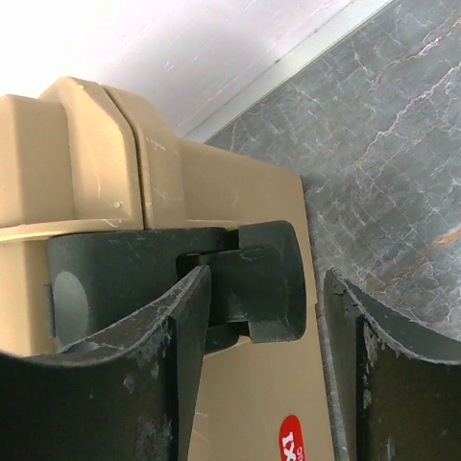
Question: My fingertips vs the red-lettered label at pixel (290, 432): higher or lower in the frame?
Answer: In the frame, the fingertips appear higher than the red-lettered label at pixel (290, 432).

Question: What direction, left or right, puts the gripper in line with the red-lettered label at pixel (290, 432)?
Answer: Right, no doubt.

